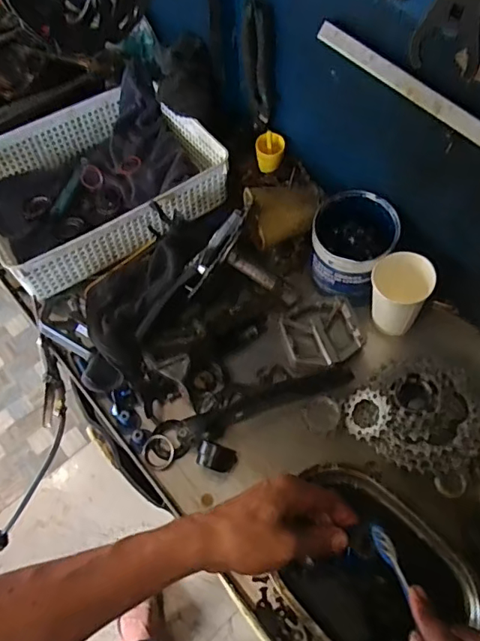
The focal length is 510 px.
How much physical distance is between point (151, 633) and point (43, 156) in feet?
3.56

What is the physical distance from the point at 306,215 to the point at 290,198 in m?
0.03

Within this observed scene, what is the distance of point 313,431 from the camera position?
0.59 metres

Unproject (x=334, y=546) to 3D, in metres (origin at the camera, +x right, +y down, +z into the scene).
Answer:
(0.079, 0.190, 0.427)

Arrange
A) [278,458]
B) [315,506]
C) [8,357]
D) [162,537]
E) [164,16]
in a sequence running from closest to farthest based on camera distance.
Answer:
[162,537] < [315,506] < [278,458] < [164,16] < [8,357]

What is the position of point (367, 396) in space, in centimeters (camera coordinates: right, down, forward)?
(14.8, 8.8, 58.5)

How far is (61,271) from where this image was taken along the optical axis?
0.65 meters

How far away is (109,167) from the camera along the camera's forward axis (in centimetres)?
74.8

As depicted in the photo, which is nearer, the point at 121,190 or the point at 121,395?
the point at 121,395

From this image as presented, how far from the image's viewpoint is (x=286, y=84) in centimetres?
64.8

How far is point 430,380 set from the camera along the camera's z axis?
57.0 cm

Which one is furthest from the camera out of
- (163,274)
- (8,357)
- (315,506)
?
(8,357)

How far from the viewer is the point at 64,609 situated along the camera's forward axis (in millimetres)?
357

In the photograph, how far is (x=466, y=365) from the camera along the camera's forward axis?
620 mm

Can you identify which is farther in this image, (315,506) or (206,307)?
(206,307)

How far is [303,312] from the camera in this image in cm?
66.1

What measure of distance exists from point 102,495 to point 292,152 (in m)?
1.12

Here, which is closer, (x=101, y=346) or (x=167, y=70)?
(x=101, y=346)

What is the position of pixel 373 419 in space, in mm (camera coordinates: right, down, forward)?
(155, 115, 585)

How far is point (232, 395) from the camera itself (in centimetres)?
61.1

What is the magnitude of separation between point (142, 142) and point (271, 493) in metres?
0.57

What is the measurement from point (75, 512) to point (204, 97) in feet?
3.79

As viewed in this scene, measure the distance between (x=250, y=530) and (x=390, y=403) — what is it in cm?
24.6
